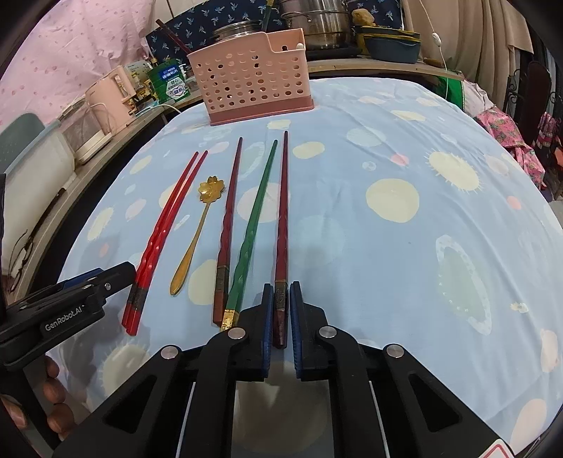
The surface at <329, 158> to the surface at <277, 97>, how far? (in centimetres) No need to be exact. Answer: Best guess: 18 centimetres.
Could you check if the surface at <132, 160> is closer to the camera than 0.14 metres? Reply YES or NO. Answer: NO.
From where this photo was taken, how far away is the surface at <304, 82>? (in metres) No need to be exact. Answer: Around 0.27 metres.
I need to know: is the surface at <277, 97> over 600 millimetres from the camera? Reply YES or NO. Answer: NO.
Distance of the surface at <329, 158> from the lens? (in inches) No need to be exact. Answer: That's 8 inches.
